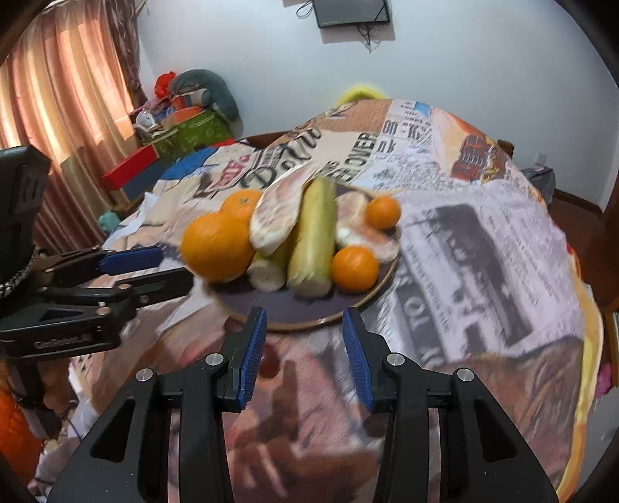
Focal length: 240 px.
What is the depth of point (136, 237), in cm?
36.2
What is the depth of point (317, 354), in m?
0.16
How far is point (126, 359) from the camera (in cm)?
17.3
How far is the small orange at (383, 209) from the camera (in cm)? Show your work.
Actual size: about 3.1 cm
Edges: (383, 196), (383, 230)
Size in pixels = 230 - 196 = 34 px
Depth = focal length * actual size / size in pixels = 240 * 3.1 / 34 = 21.9 cm
